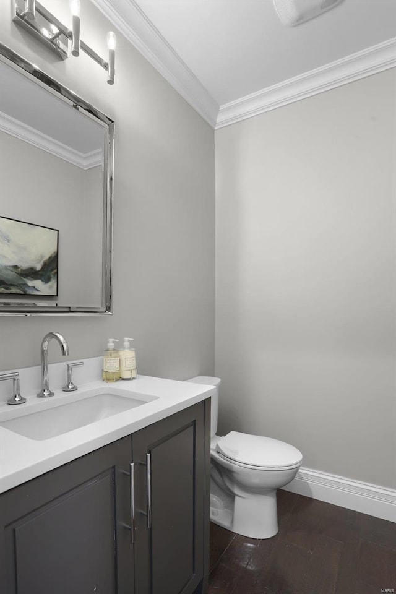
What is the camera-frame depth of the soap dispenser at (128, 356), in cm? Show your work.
Opposite edges: (126, 337), (128, 380)
Actual size across the line of sight: about 18.8 cm
Apparent size = sqrt((128 - 126)^2 + (380 - 337)^2) = 43 px
Focal length: about 340 px
Distance = focal length * actual size / apparent size = 340 * 18.8 / 43 = 148.7 cm
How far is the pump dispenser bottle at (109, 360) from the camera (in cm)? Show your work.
Opposite edges: (111, 338), (111, 382)
Actual size across the line of sight: about 18.7 cm
Apparent size = 382 - 338 = 44 px
Distance = focal length * actual size / apparent size = 340 * 18.7 / 44 = 144.5 cm
